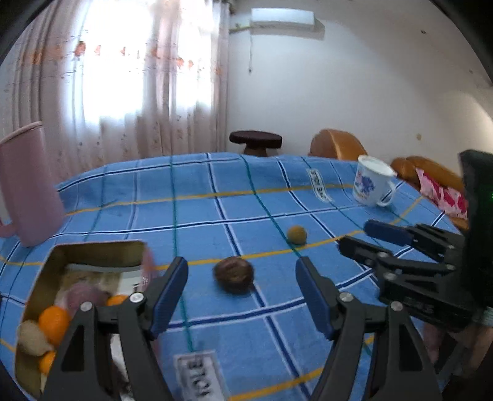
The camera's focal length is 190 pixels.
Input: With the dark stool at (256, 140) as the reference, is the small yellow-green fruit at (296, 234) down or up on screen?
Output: down
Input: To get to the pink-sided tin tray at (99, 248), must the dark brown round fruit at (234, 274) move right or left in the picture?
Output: left
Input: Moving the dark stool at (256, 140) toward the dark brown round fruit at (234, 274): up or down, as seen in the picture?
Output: down
